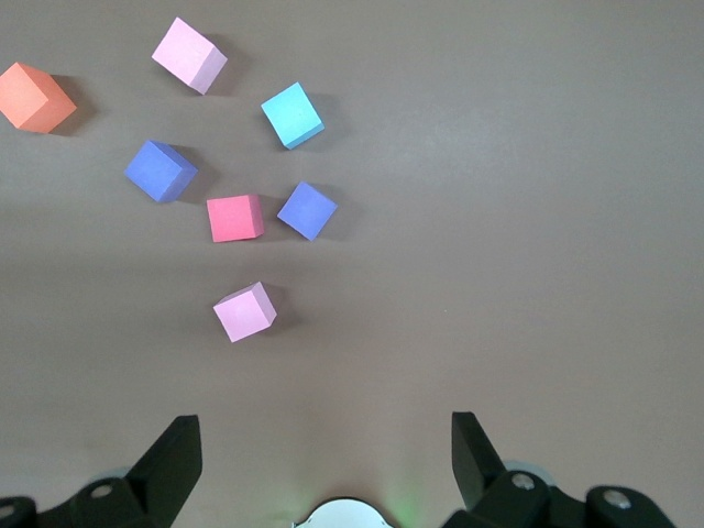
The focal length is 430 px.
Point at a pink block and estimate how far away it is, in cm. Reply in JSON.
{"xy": [187, 54], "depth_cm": 55.1}
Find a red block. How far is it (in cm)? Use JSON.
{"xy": [235, 215], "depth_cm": 58.7}
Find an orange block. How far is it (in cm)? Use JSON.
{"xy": [35, 103], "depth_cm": 56.3}
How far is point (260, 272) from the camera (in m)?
0.660
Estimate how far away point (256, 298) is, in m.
0.610
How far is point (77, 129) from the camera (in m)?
0.627
